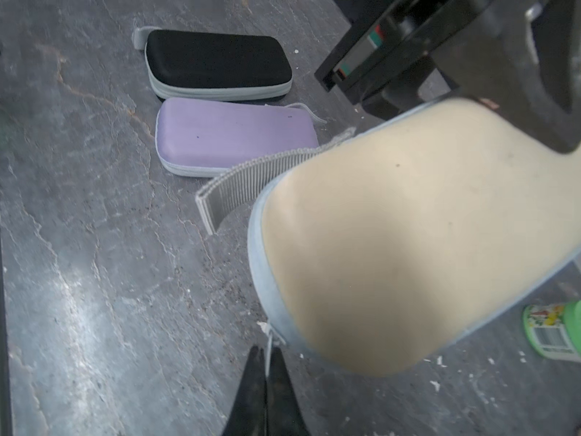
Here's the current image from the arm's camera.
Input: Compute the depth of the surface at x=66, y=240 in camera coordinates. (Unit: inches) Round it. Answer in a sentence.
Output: The camera is separated from the surface at x=66, y=240 by 8 in.
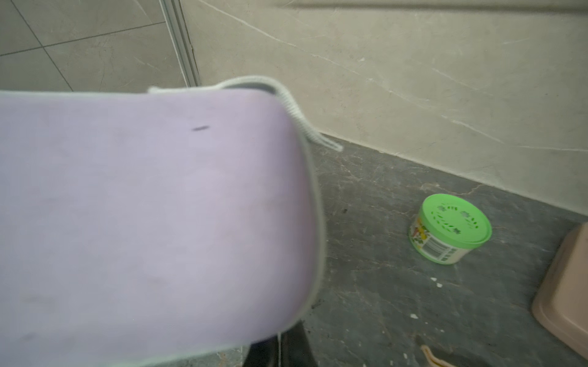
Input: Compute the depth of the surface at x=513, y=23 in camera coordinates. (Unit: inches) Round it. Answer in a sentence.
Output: The camera is separated from the surface at x=513, y=23 by 10 in.
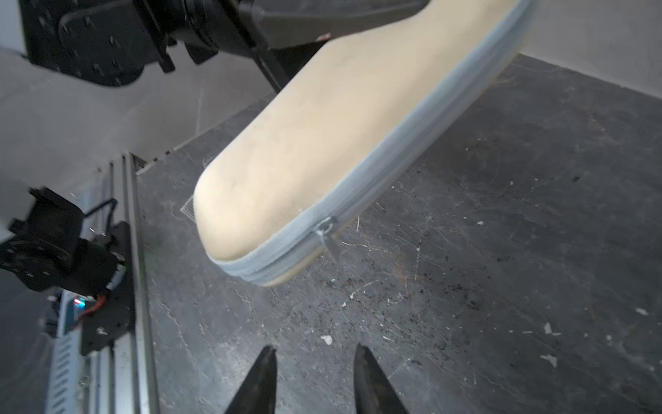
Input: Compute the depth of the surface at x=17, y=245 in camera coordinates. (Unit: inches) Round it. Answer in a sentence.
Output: The camera is separated from the surface at x=17, y=245 by 10 in.
